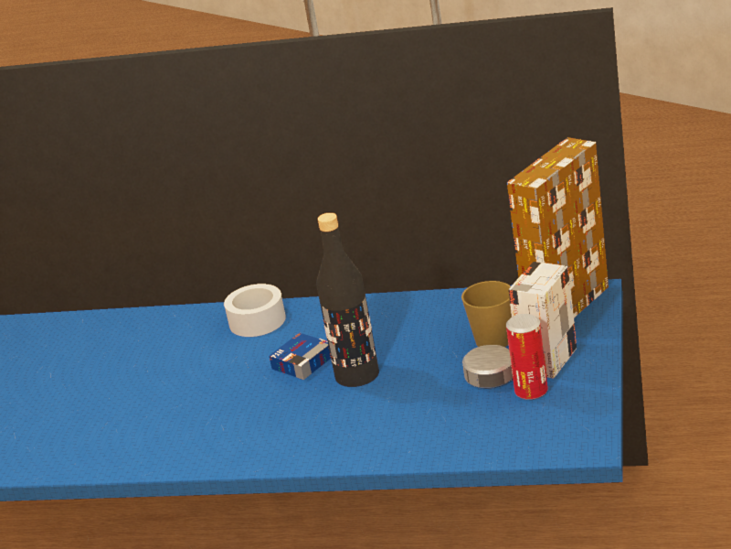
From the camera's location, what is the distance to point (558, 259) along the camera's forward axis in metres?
2.450

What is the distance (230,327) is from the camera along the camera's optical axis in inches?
105.07

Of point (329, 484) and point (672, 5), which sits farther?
point (672, 5)

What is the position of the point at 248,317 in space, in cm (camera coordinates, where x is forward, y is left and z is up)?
(262.6, 21.0, -7.8)

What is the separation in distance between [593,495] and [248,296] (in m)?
0.967

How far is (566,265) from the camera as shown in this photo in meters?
2.474

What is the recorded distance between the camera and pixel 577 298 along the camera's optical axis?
2.523 meters

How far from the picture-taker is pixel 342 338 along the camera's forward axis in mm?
2404

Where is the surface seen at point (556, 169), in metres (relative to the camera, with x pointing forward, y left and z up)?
(2.396, -0.311, 0.171)

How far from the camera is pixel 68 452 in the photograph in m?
2.415

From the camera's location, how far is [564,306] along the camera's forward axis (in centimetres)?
237.6

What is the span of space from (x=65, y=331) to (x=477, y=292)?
80.7 cm

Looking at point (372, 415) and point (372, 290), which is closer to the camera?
point (372, 415)

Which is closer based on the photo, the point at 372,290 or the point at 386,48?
the point at 386,48

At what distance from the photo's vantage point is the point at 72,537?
3.351 metres

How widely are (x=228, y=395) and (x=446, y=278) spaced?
0.747 meters

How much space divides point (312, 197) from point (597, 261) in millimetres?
718

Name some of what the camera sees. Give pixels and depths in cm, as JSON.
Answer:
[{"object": "can", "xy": [526, 356], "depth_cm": 229.3}]
